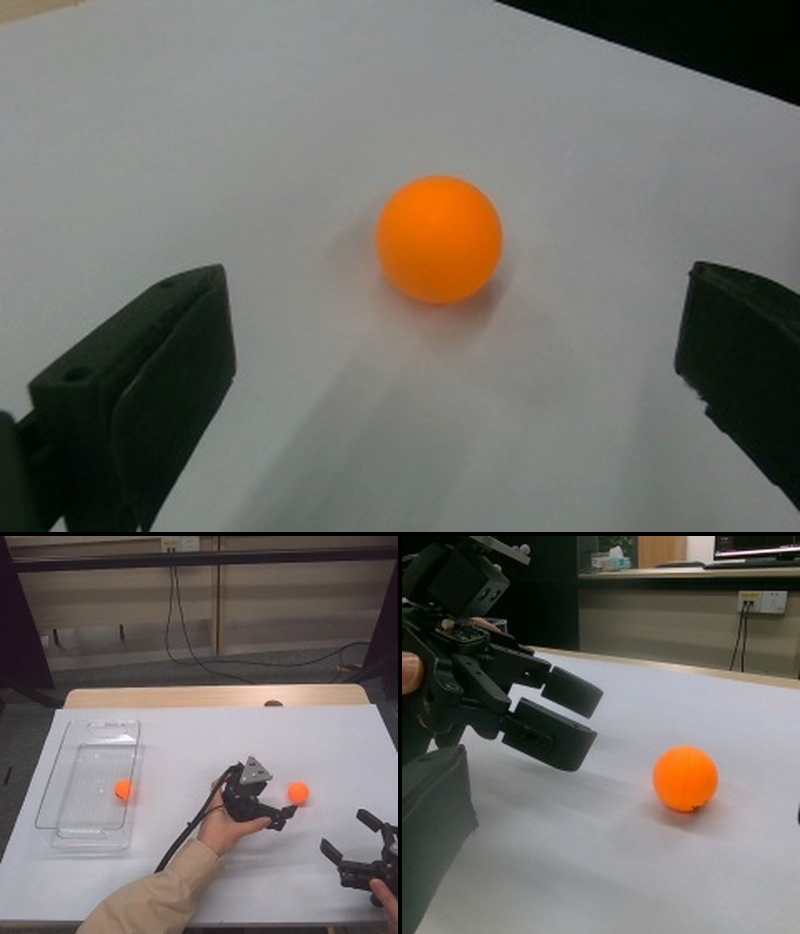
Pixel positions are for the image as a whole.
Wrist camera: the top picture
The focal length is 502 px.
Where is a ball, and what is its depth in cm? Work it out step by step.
Pixel: (439, 241)
Edge pixels: (439, 176), (439, 306)
Size in the image = 306 - 176 = 130 px
Real size ≈ 4.0 cm
Distance = focal length * real size / size in the image = 502 * 4.0 / 130 = 15.4 cm
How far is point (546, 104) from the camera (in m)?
0.263
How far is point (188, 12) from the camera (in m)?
0.284
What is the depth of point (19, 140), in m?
0.197
